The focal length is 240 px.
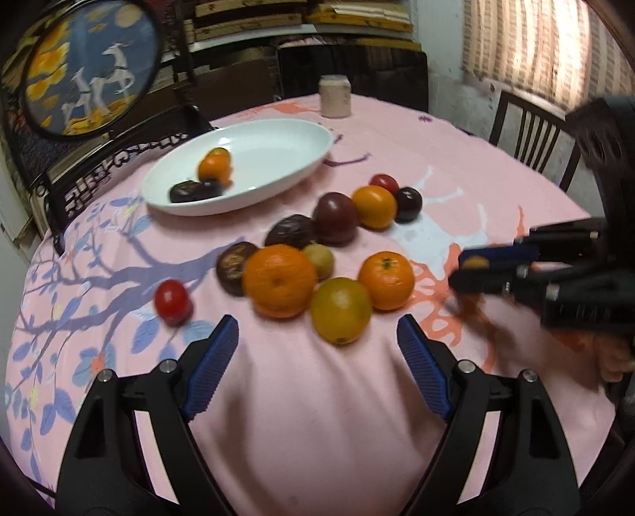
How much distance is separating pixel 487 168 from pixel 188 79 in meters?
0.58

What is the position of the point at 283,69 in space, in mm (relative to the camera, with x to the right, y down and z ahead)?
(-157, -844, 892)

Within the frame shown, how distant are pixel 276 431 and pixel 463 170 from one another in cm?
34.9

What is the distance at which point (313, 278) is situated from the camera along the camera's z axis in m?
0.15

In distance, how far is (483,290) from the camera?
11.3cm

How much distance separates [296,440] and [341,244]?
5.82 inches

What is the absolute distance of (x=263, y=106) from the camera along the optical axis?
0.57m

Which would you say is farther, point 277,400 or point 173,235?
point 173,235

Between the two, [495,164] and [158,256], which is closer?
[158,256]

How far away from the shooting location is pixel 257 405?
115 mm

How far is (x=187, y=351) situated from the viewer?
0.08 metres

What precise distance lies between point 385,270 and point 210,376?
0.366ft

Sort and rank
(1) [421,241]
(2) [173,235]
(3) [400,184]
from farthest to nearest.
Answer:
(3) [400,184], (2) [173,235], (1) [421,241]

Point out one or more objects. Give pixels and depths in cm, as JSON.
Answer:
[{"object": "yellow-green fruit", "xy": [341, 310], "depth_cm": 12.5}, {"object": "red tomato", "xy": [171, 299], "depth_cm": 14.4}]

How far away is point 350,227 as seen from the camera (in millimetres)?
186

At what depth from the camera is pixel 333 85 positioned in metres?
0.40

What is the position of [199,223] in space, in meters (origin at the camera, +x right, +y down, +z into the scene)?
(-0.121, -0.029, 0.229)

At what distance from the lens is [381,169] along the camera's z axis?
282 mm
